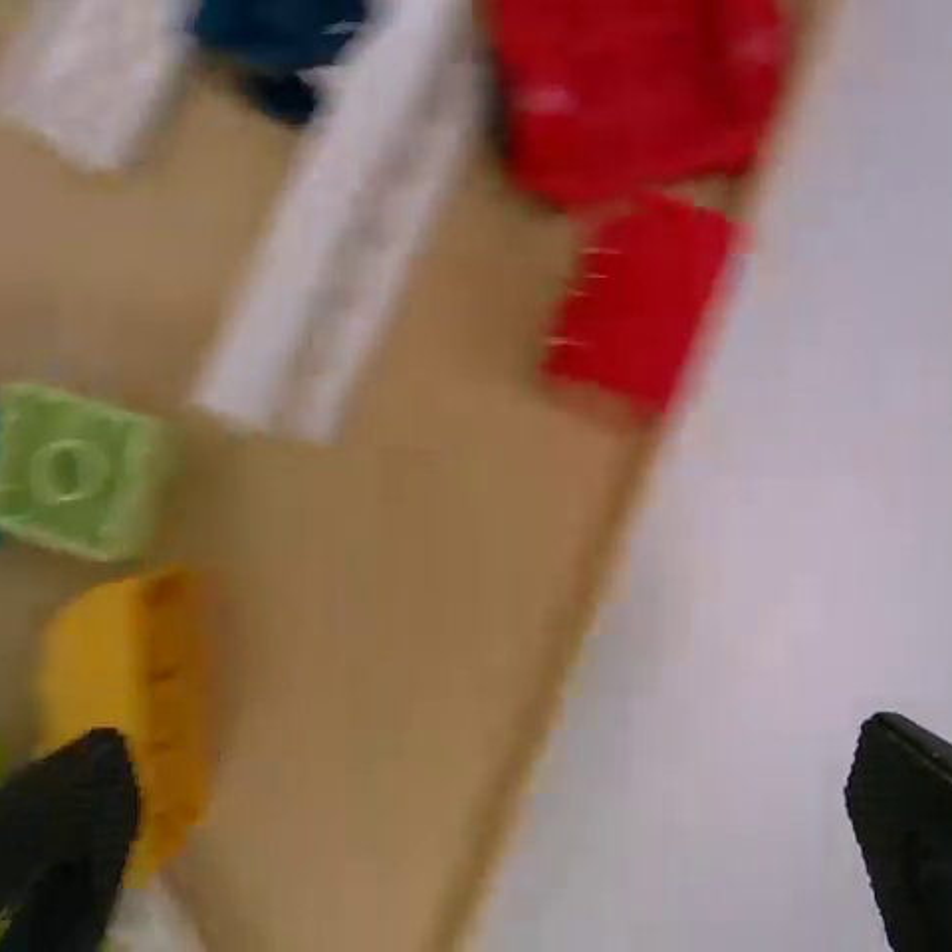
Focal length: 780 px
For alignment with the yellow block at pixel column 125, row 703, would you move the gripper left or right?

Left

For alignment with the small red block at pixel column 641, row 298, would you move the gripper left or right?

Right

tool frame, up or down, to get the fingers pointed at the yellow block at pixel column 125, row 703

Down

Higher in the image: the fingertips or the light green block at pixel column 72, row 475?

The light green block at pixel column 72, row 475

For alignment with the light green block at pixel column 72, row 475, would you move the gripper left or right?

Left

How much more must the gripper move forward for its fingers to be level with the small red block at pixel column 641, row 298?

5 centimetres

